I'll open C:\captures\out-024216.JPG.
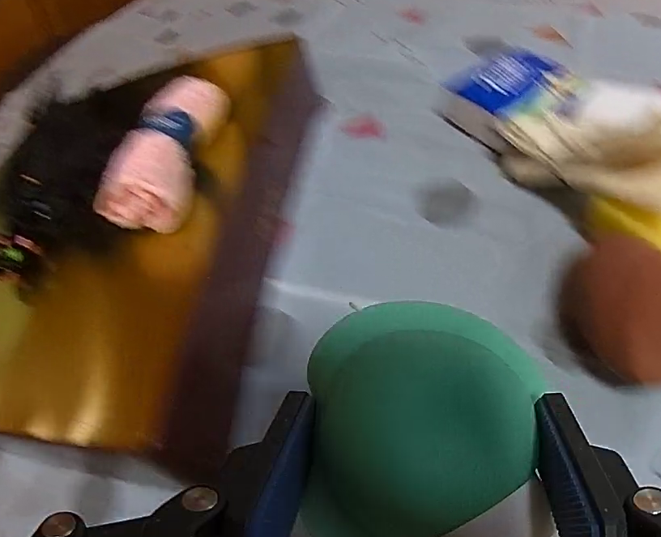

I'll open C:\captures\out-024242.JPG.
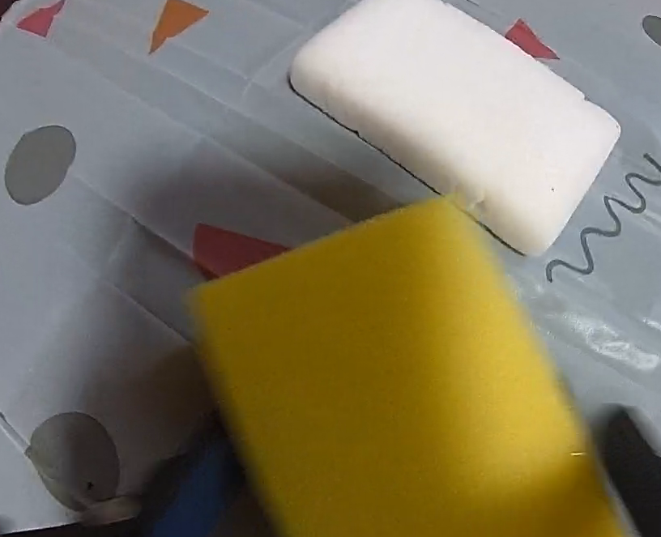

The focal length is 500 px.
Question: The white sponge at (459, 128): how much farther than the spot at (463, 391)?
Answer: Approximately 3.1 cm.

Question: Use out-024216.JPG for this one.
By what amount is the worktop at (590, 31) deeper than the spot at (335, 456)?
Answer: Roughly 23.8 cm.

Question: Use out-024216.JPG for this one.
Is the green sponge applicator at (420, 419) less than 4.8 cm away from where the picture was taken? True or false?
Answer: false

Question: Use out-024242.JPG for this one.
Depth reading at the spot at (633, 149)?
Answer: Close to 15.5 cm.

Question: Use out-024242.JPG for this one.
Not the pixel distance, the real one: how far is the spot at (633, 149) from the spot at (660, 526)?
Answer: Estimated: 13.9 cm.

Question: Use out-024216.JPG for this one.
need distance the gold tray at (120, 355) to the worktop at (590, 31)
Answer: Close to 41.4 cm.

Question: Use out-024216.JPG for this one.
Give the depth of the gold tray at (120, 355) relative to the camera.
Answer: Estimated at 25.1 cm.

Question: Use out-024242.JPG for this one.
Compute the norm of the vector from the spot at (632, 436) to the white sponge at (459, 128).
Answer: Around 9.0 cm.

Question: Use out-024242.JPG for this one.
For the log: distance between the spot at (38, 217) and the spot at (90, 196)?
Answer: Best guess: 2.1 cm.

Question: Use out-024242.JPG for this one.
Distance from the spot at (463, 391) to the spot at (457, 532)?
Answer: Estimated: 3.0 cm.

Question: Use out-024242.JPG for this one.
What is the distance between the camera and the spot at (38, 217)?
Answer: It's roughly 14.6 cm from the lens.

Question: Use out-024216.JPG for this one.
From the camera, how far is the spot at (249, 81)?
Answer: I'd say 34.6 cm.

